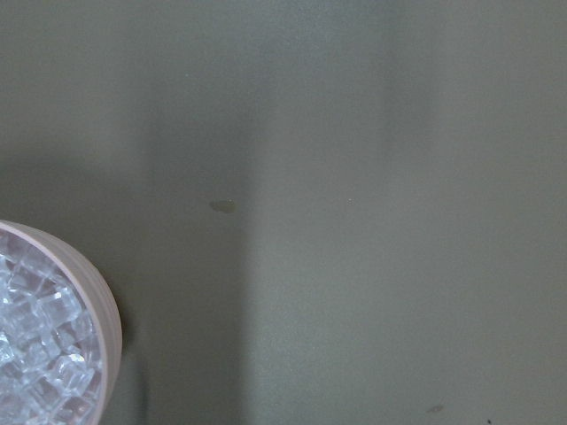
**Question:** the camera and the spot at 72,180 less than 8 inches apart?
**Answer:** No.

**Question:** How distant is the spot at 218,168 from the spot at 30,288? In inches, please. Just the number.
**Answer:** 7

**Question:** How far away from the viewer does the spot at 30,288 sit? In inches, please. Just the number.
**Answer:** 12

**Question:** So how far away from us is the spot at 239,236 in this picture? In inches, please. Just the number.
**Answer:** 14

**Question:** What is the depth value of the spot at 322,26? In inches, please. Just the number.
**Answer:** 13

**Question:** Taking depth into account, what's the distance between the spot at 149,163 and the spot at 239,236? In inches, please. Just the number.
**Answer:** 4

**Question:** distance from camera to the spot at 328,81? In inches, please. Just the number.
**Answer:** 14

